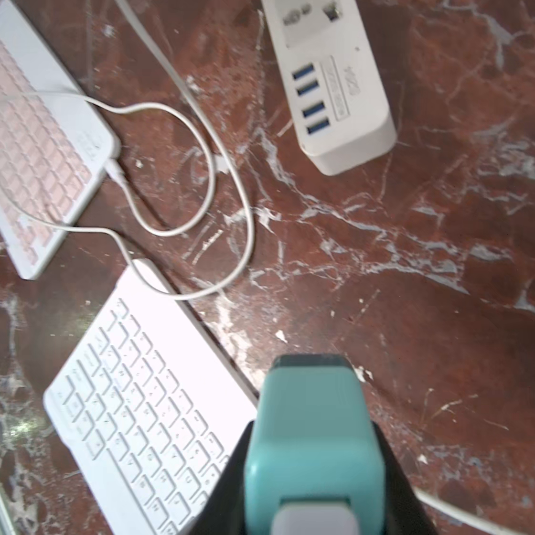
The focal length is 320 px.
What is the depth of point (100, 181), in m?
0.27
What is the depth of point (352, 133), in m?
0.16
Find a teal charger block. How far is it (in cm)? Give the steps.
Pixel: (315, 458)
Edges: (250, 444), (378, 444)
Size in the image = 378 - 250 = 128 px
Actual size ≈ 2.5 cm
Distance = focal length · actual size / size in the image = 320 · 2.5 / 128 = 6.2 cm
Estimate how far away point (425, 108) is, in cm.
18.1
